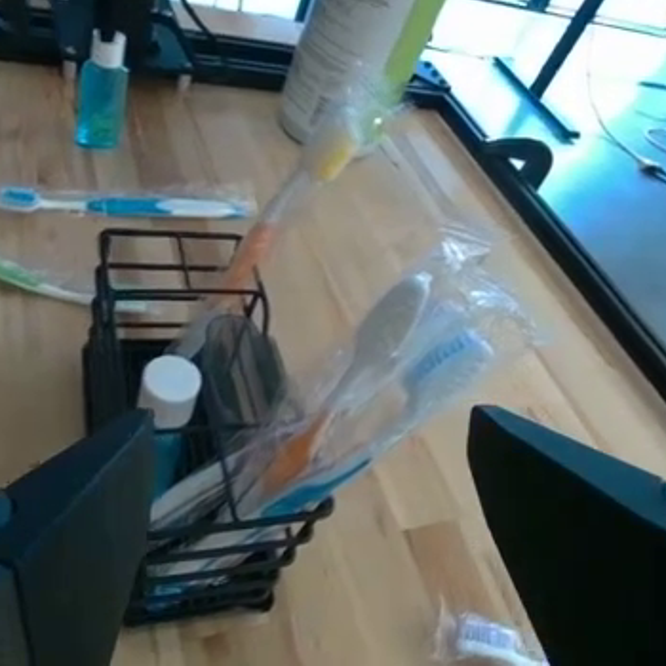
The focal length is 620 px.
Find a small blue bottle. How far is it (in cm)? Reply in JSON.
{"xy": [103, 75], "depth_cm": 45.3}
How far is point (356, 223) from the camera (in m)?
0.53
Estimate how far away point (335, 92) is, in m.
0.54
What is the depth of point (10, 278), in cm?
37.7
